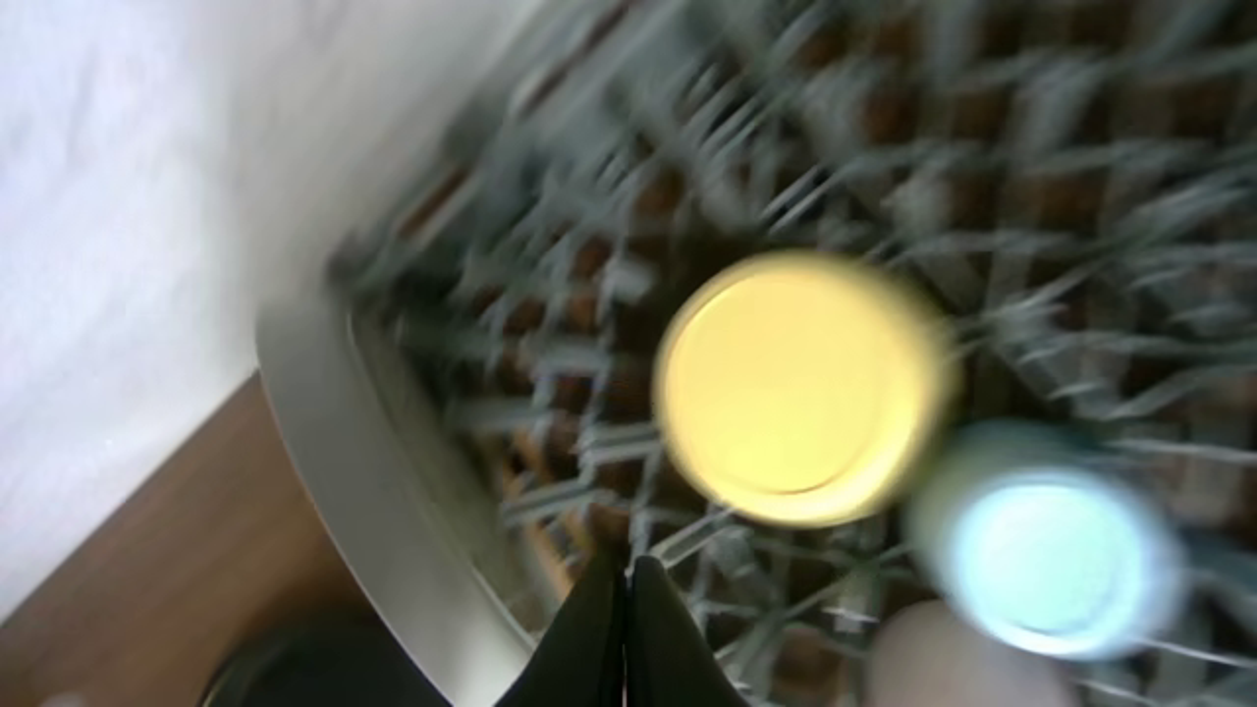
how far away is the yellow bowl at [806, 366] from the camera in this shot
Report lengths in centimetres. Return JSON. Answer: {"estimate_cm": 23.7}
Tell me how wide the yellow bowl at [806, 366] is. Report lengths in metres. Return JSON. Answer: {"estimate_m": 0.103}
